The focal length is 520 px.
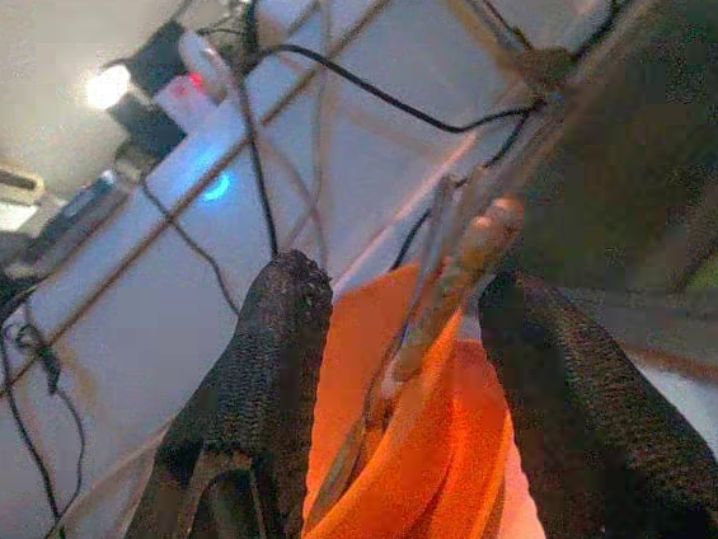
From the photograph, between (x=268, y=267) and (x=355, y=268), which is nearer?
(x=268, y=267)

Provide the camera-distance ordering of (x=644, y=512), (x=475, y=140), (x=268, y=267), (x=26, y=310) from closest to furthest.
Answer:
(x=644, y=512)
(x=268, y=267)
(x=26, y=310)
(x=475, y=140)

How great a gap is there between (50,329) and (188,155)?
0.658ft

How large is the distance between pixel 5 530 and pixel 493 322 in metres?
0.567

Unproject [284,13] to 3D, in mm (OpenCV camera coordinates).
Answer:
(-69, -235, 475)

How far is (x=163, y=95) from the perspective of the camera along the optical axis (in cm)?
53.4

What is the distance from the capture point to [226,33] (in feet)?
1.746

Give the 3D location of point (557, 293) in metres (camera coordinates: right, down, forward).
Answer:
(0.034, 0.004, 0.088)

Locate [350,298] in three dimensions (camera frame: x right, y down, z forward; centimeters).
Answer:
(-0.6, 1.9, 33.3)

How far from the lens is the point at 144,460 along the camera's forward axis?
1.611ft

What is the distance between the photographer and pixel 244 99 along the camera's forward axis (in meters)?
0.468

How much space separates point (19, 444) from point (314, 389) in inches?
20.21

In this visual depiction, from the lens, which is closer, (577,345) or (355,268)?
(577,345)

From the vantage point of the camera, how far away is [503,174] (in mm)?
496

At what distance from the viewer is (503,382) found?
0.293 feet

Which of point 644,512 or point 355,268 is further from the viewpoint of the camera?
point 355,268

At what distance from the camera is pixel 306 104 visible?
0.507 meters

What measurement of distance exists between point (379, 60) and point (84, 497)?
510 mm

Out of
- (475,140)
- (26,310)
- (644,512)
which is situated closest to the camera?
(644,512)

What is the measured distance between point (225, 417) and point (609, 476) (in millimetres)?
46

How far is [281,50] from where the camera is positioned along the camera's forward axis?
46.4cm

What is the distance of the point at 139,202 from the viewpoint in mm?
473

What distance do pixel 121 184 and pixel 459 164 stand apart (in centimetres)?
32.8
